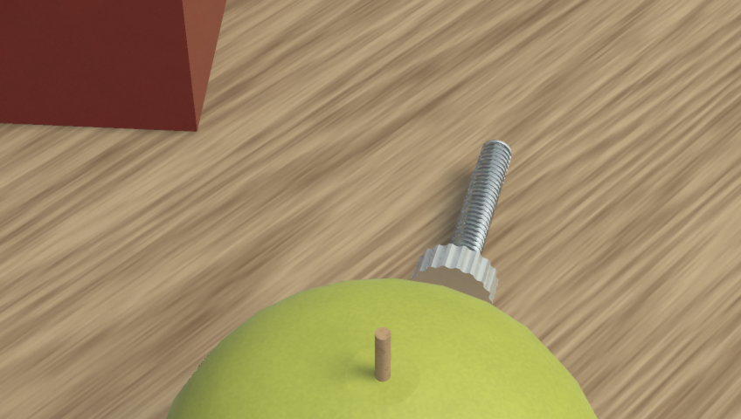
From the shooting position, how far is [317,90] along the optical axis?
389 mm

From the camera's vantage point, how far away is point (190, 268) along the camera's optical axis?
0.34 metres

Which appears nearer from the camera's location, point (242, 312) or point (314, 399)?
point (314, 399)

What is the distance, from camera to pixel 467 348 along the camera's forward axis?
23.0cm

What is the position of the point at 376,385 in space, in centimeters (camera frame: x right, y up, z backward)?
(0.1, -2.7, -22.2)

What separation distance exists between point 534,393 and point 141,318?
0.13 metres

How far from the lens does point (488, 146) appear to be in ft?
1.16

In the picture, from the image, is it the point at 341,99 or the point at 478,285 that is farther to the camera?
the point at 341,99

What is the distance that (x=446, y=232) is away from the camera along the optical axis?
351 millimetres

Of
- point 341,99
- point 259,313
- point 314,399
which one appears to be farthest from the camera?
point 341,99

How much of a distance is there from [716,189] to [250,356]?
169mm

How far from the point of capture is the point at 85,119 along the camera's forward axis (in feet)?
1.23

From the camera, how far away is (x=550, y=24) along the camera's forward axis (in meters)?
0.41

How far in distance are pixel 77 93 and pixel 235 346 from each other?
15.0 centimetres

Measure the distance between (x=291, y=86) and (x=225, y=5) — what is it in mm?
40

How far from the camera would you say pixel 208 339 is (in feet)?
1.07

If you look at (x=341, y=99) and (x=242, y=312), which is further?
(x=341, y=99)

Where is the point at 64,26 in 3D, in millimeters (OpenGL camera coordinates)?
(-76, 45, -353)

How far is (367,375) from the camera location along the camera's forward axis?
8.81 inches

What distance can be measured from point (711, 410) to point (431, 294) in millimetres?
99

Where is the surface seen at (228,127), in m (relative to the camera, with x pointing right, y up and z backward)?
(-0.038, 0.022, -0.378)

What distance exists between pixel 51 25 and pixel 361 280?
0.14 metres

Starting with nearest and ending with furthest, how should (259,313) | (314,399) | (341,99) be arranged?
(314,399)
(259,313)
(341,99)
